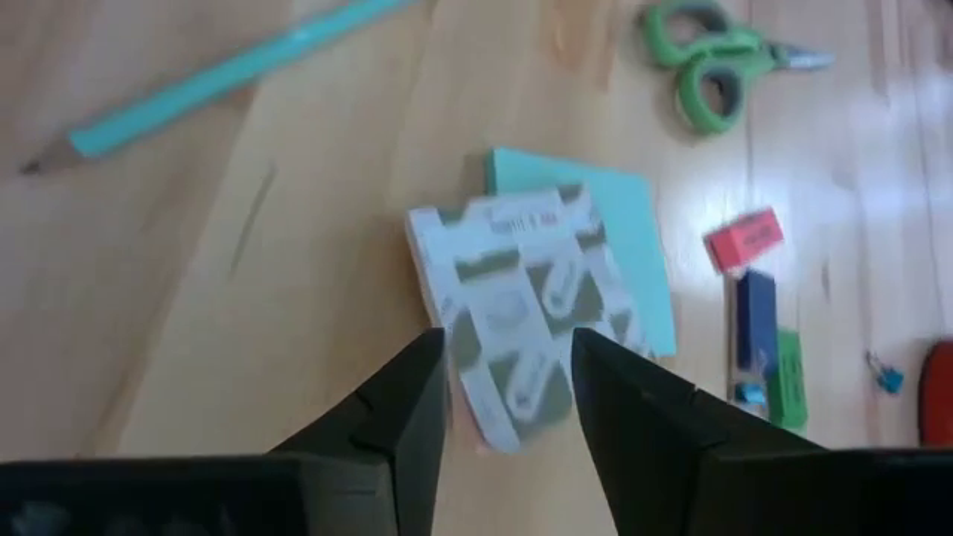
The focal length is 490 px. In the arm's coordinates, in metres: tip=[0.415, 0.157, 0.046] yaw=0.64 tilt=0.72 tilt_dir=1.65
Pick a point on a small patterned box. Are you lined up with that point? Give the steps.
Small patterned box: pixel (518, 304)
Going straight down, the gripper lands at: (455, 354)
Gap right in the image ≈ 0.023 m
Gap up in the image ≈ 0.016 m
Image right, in the arm's axes = (cos(yaw), sin(yaw)) = (cos(0.64), sin(0.64)) = (0.802, 0.597)
Image up, in the arm's axes = (-sin(yaw), cos(yaw)) = (-0.597, 0.802)
Move = gap right · image right + gap up · image up = 0.023 · (0.802, 0.597) + 0.016 · (-0.597, 0.802) = (0.009, 0.027) m
New position = tip + move = (0.415, 0.157) + (0.009, 0.027) = (0.424, 0.184) m
Length of the move = √(0.009² + 0.027²) = 0.028 m
Lined up (within 0.02 m)? 0.028 ≥ 0.02, so no
